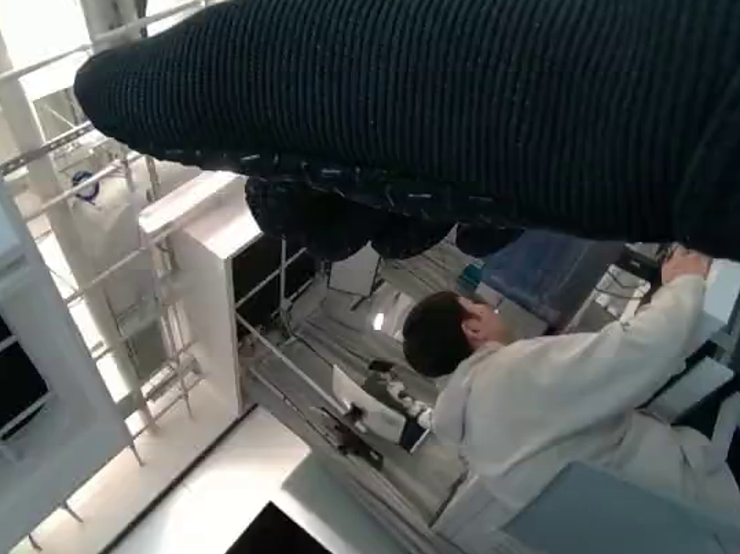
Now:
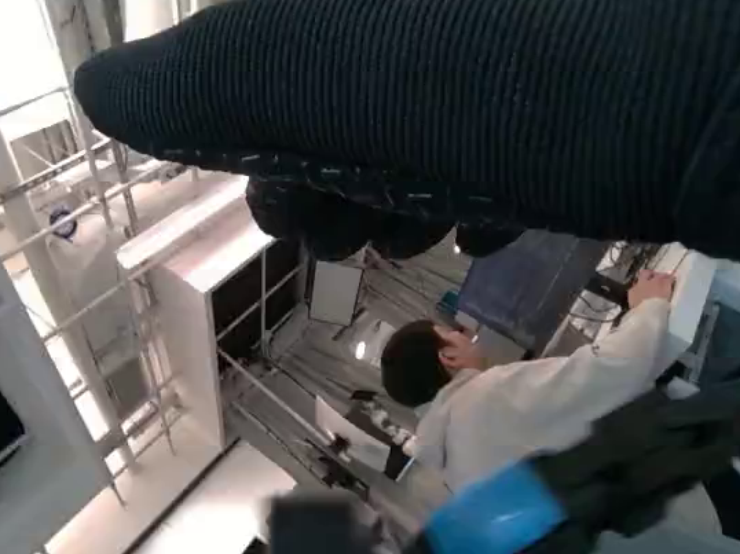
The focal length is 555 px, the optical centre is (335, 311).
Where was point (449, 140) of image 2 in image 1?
on the gripper
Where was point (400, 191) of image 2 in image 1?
on the gripper
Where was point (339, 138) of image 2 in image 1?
on the gripper
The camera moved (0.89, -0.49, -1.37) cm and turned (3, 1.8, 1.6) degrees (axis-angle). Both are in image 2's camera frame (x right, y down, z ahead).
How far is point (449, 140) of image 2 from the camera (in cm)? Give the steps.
In image 1: it moves with the camera, so can't triangulate
Depth by eye ≈ 6.3 cm
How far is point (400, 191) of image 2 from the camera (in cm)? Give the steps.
In image 1: it moves with the camera, so can't triangulate
Depth by eye ≈ 7.1 cm
